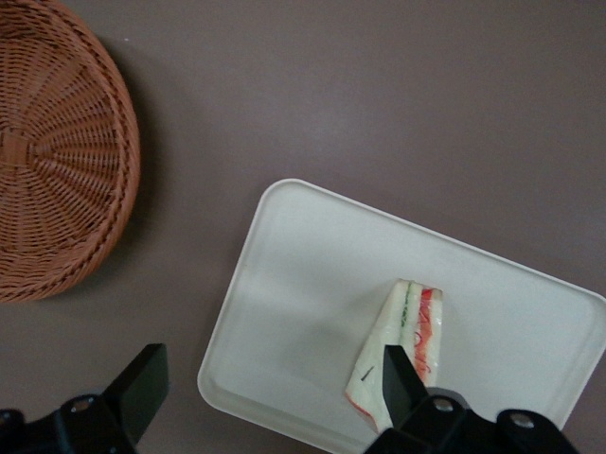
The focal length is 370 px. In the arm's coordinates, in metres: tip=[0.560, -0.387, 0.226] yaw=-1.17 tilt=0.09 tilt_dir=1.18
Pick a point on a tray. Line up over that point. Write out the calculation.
Tray: pixel (303, 303)
Going straight down, the gripper lands at: (306, 260)
Offset right in the image ≈ -0.004 m
Offset up in the image ≈ -0.046 m
Image right, in the arm's axes = (cos(yaw), sin(yaw)) = (cos(-1.17), sin(-1.17)) = (0.390, -0.921)
Image up, in the arm's axes = (-sin(yaw), cos(yaw)) = (0.921, 0.390)
Move = offset right × image right + offset up × image up = -0.004 × (0.390, -0.921) + (-0.046) × (0.921, 0.390) = (-0.044, -0.014) m
Goal = tip + move = (0.560, -0.387) + (-0.044, -0.014) = (0.516, -0.401) m
Distance to move = √((-0.044)² + (-0.014)²) = 0.046 m
Lined up to begin with (within 0.02 m)? 0.046 ≥ 0.02, so no
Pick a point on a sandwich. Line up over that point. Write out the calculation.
Sandwich: pixel (405, 322)
Going straight down, the gripper lands at: (306, 260)
Offset right in the image ≈ 0.096 m
Offset up in the image ≈ -0.054 m
Image right, in the arm's axes = (cos(yaw), sin(yaw)) = (cos(-1.17), sin(-1.17)) = (0.390, -0.921)
Image up, in the arm's axes = (-sin(yaw), cos(yaw)) = (0.921, 0.390)
Move = offset right × image right + offset up × image up = 0.096 × (0.390, -0.921) + (-0.054) × (0.921, 0.390) = (-0.012, -0.109) m
Goal = tip + move = (0.560, -0.387) + (-0.012, -0.109) = (0.548, -0.496) m
Distance to move = √((-0.012)² + (-0.109)²) = 0.110 m
Lined up to begin with (within 0.02 m)? 0.110 ≥ 0.02, so no
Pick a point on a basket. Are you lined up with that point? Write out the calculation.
Basket: pixel (52, 156)
Going straight down, the gripper lands at: (306, 260)
Offset right in the image ≈ -0.256 m
Offset up in the image ≈ 0.110 m
Image right, in the arm's axes = (cos(yaw), sin(yaw)) = (cos(-1.17), sin(-1.17)) = (0.390, -0.921)
Image up, in the arm's axes = (-sin(yaw), cos(yaw)) = (0.921, 0.390)
Move = offset right × image right + offset up × image up = -0.256 × (0.390, -0.921) + 0.110 × (0.921, 0.390) = (0.001, 0.279) m
Goal = tip + move = (0.560, -0.387) + (0.001, 0.279) = (0.561, -0.108) m
Distance to move = √(0.001² + 0.279²) = 0.279 m
Lined up (within 0.02 m)? 0.279 ≥ 0.02, so no
